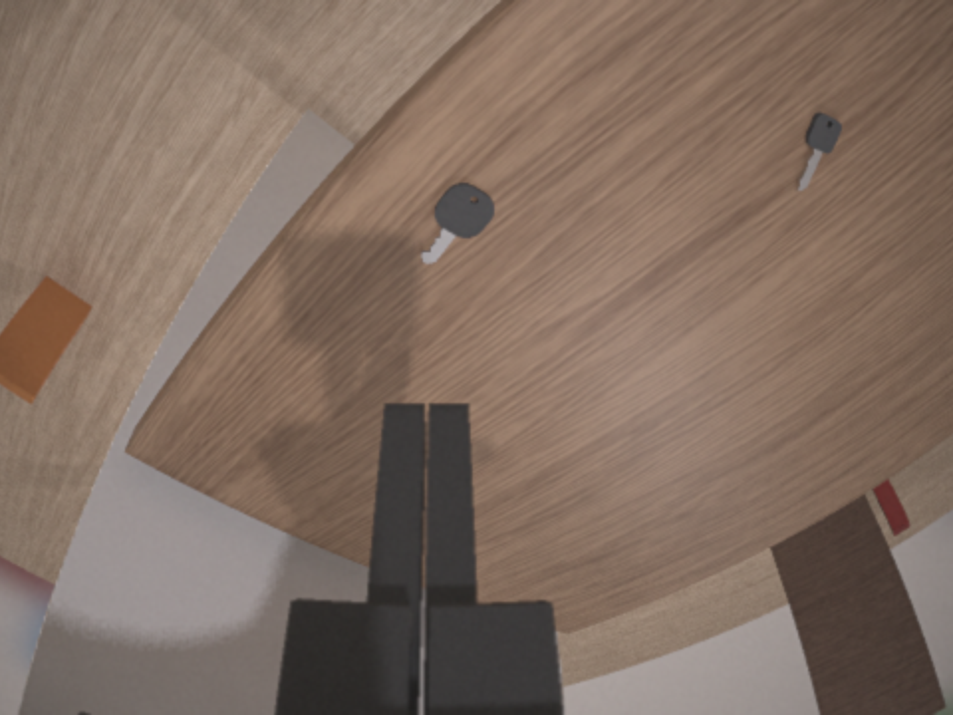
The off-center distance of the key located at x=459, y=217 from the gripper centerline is 0.5 inches to the right.
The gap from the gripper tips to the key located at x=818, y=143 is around 9.8 inches.
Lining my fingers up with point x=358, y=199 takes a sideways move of 1.4 inches to the left.
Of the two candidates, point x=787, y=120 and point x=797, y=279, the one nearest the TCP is point x=787, y=120.
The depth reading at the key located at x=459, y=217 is 9.8 inches.
